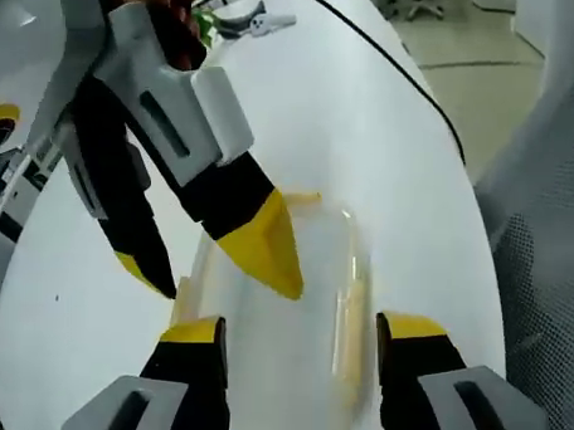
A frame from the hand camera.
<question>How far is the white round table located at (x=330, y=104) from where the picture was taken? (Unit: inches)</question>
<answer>13.2 in</answer>
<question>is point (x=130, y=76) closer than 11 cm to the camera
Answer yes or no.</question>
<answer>yes</answer>
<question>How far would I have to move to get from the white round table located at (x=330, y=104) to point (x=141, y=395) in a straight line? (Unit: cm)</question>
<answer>35.9 cm</answer>
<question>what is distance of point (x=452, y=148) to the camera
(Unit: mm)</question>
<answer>235 mm</answer>
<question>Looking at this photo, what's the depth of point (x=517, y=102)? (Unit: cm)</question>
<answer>113.9 cm</answer>
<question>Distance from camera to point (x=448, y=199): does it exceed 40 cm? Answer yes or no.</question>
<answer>no</answer>
